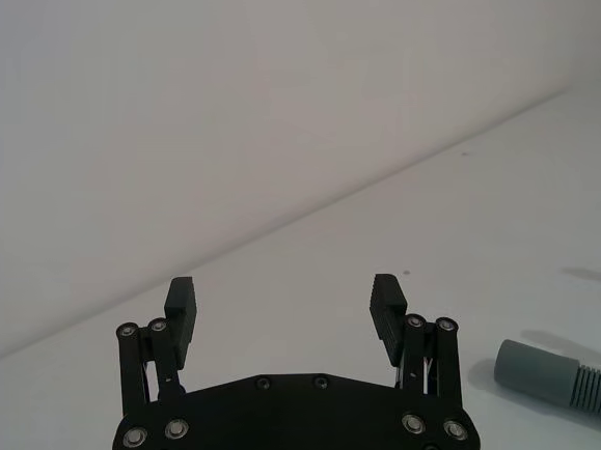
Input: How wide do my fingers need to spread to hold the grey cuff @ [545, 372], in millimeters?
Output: 25 millimeters or so.
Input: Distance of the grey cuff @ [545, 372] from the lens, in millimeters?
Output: It's about 217 millimeters away.
